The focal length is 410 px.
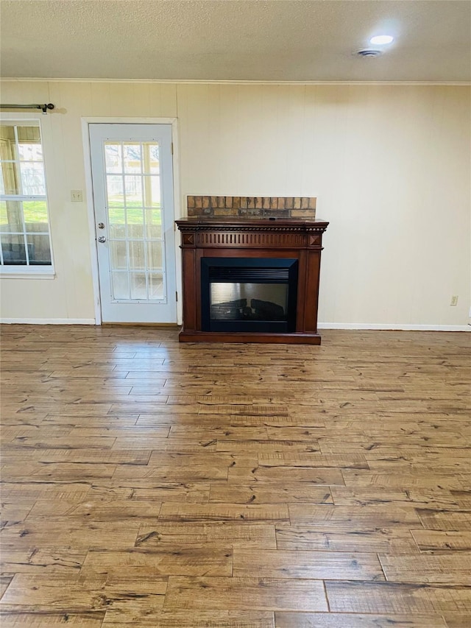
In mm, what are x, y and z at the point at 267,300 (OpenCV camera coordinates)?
(309, -128, 3969)

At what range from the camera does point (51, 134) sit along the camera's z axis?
4035 millimetres

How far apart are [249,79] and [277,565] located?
12.6 feet

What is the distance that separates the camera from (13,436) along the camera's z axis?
2.36m

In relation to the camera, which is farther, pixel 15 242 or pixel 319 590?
pixel 15 242

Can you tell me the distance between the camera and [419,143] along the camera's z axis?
4008mm

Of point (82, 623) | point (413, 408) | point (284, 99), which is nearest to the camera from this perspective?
point (82, 623)

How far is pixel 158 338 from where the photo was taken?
4.07 metres

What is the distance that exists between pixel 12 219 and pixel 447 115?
4444mm

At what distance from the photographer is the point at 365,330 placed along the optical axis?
438 cm

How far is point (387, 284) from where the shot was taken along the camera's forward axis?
431 cm

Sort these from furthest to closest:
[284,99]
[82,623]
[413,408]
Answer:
[284,99]
[413,408]
[82,623]

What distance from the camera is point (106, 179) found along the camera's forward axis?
13.5 feet

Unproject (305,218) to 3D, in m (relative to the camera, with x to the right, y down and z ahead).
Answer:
(0.70, -0.96, 4.14)

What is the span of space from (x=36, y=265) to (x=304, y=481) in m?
3.64

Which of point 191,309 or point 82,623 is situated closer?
point 82,623

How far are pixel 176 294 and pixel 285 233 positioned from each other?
4.47ft

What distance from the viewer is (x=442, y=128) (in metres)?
3.97

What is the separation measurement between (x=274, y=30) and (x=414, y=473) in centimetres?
278

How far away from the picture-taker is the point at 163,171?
4070mm

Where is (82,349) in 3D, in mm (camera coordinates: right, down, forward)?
(-1391, 322, 3748)

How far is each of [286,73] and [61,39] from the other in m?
1.82

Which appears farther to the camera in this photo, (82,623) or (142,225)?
(142,225)
